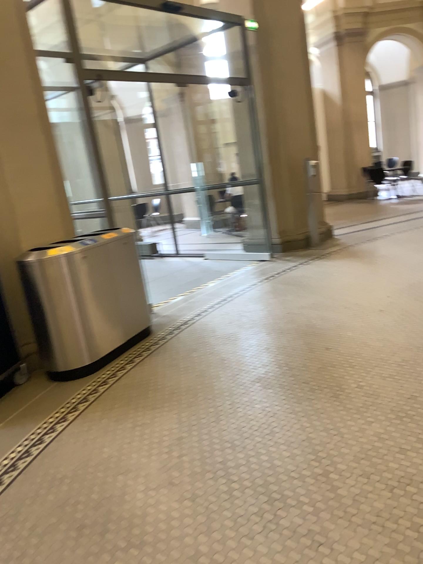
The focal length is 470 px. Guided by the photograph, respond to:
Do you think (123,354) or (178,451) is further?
(123,354)

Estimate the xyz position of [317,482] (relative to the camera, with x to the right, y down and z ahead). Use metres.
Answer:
(0.47, 0.90, 2.08)

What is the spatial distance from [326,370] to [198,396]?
2.85ft

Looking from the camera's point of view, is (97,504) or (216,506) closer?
(216,506)

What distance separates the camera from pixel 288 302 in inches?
184

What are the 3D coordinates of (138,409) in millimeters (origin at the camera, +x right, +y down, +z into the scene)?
(-469, 826, 2986)

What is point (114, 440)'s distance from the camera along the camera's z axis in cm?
267

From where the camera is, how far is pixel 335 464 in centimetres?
218

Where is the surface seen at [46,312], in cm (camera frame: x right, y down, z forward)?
(-124, 24, 350)

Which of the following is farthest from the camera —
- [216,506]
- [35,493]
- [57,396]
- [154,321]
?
[154,321]

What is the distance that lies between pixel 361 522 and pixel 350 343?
1.77 m

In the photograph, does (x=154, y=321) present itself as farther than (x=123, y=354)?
Yes

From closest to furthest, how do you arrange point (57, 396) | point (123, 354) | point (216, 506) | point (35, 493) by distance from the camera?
point (216, 506) < point (35, 493) < point (57, 396) < point (123, 354)

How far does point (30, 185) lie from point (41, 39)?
141cm

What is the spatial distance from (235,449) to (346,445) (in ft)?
1.81

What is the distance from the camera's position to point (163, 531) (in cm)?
194

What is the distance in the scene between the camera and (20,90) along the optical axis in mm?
3873

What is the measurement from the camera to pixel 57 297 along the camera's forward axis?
136 inches

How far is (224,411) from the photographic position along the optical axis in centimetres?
279

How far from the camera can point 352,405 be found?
2648 millimetres

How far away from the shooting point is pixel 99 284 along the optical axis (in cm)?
384

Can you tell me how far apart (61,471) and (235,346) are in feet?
5.65

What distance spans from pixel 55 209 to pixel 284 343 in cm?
235
